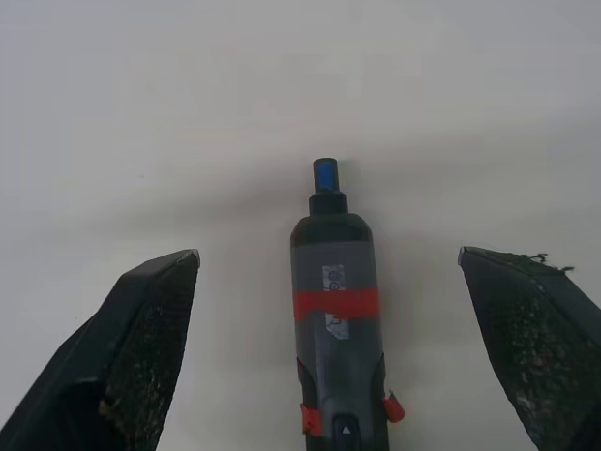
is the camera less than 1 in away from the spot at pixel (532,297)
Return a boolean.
False
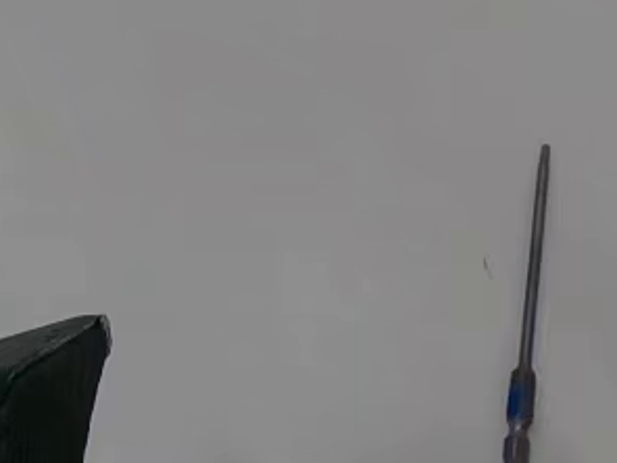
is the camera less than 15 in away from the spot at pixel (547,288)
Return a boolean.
True
